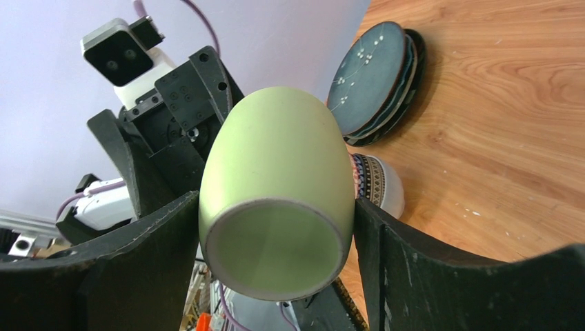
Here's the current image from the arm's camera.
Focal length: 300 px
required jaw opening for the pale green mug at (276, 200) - 6 centimetres
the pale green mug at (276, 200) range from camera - 10 centimetres
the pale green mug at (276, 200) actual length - 11 centimetres
